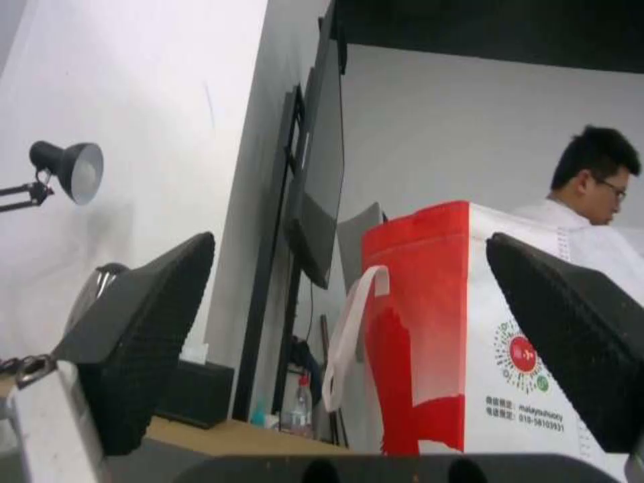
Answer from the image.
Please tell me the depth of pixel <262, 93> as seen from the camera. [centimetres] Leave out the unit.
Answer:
104.6
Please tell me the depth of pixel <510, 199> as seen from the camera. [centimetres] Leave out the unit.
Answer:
275.0
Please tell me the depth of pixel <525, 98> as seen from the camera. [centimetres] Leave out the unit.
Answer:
285.8
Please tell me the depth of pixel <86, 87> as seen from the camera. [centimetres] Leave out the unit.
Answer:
103.8
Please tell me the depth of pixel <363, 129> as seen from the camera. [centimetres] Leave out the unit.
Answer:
299.4
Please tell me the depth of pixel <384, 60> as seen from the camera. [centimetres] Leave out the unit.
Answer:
308.8
